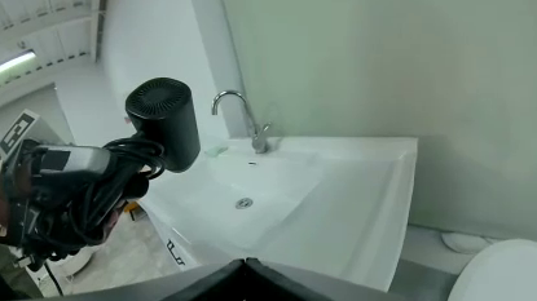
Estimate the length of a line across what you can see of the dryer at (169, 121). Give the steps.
True size ≈ 6.0 cm
Edge pixels: (148, 139), (193, 104)
Size in pixels = √((193 - 148)² + (139 - 104)²) = 57 px
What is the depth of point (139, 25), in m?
1.135
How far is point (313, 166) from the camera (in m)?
0.559
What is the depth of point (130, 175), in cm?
18.3
